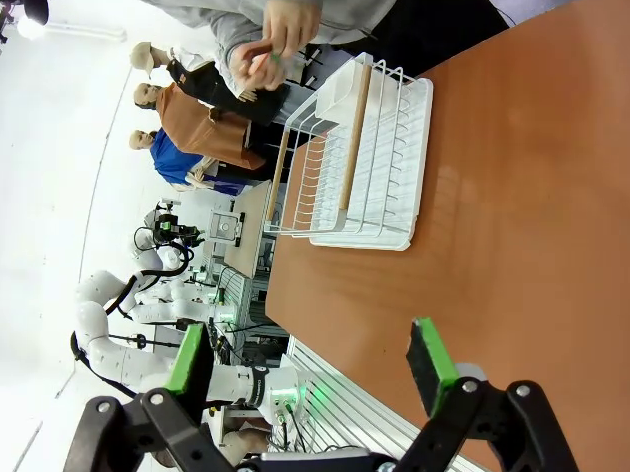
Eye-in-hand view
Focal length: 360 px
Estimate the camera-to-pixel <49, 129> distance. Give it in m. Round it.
approx. 4.5 m

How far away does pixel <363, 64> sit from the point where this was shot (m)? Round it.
approx. 0.6 m

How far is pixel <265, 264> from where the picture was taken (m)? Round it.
approx. 2.2 m

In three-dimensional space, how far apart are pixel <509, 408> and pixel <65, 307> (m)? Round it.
approx. 6.2 m

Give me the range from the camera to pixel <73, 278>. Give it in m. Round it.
approx. 4.8 m

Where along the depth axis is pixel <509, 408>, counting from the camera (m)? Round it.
approx. 0.1 m

